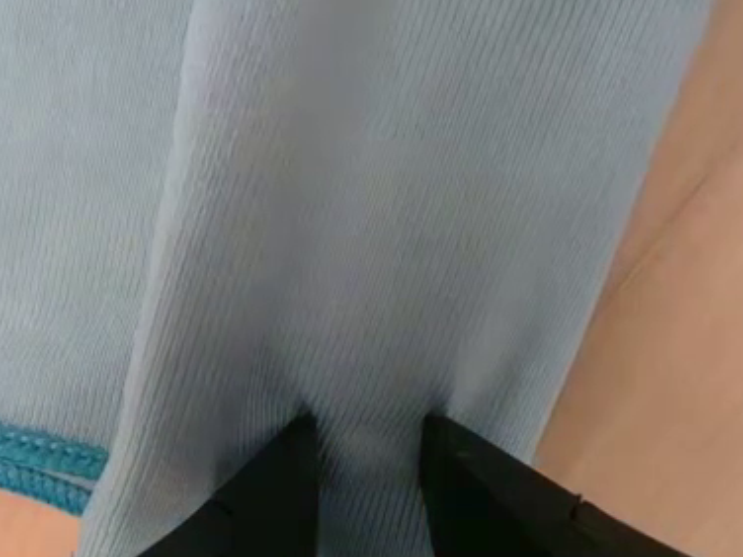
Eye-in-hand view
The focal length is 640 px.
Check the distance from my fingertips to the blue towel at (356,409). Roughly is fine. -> About 1cm
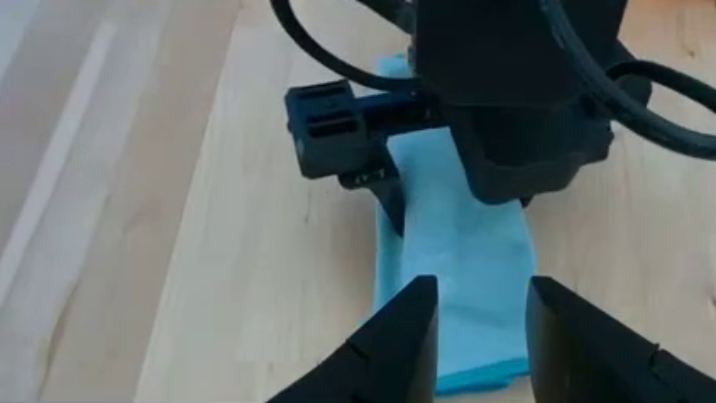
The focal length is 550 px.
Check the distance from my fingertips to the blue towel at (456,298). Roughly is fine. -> About 19cm
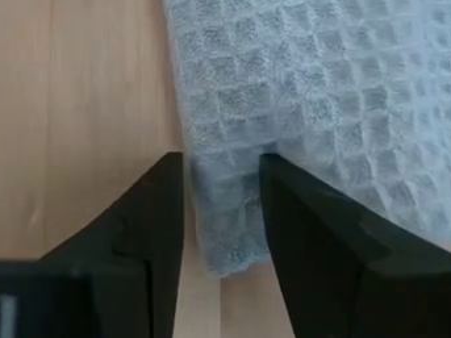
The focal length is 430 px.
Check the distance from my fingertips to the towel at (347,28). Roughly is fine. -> About 6cm
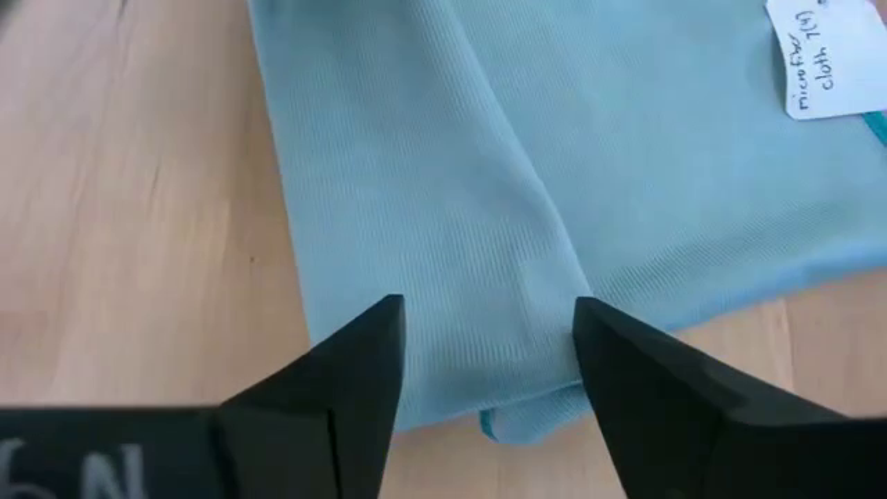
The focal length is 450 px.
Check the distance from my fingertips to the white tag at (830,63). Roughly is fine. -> About 17cm
